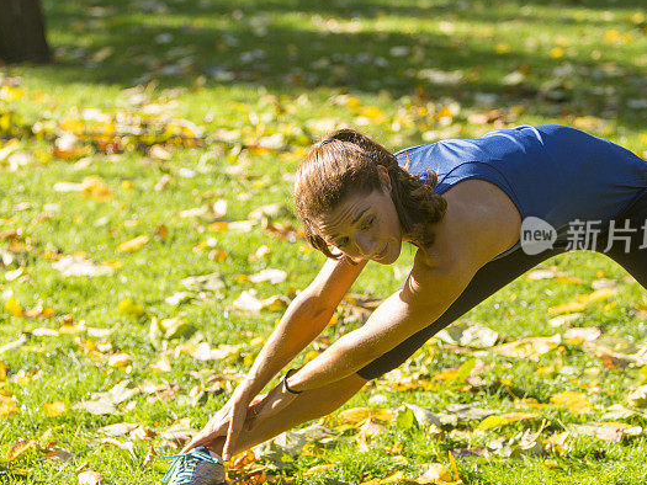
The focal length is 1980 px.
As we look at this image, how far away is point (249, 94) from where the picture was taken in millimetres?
14077

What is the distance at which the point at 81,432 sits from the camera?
6.59 metres

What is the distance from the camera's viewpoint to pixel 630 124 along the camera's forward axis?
41.1ft

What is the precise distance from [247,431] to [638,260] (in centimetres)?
129

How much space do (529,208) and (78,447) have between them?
2.12 m

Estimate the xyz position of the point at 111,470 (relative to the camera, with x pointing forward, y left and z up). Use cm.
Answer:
(621, 66, -72)

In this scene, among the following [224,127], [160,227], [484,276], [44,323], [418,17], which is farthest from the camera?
[418,17]

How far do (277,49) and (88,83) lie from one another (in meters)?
2.23

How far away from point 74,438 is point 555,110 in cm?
722

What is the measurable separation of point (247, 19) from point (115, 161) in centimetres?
762

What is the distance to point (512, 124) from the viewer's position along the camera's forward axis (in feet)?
40.9

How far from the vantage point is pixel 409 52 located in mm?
16238

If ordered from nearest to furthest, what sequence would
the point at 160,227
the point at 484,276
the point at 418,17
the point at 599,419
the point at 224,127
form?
the point at 484,276
the point at 599,419
the point at 160,227
the point at 224,127
the point at 418,17

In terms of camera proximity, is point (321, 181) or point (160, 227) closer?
point (321, 181)

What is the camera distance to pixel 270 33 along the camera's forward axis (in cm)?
1777

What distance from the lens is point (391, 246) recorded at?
15.4 feet

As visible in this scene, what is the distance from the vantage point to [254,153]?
1183 cm

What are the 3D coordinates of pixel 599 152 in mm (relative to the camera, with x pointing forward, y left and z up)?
(5379, -747, 245)

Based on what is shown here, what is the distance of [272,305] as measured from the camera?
8.30 metres

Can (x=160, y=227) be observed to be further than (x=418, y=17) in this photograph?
No

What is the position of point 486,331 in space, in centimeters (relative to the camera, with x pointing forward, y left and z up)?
(793, -65, -36)

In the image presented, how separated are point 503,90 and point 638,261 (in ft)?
28.3

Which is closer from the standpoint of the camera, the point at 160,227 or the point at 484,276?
the point at 484,276
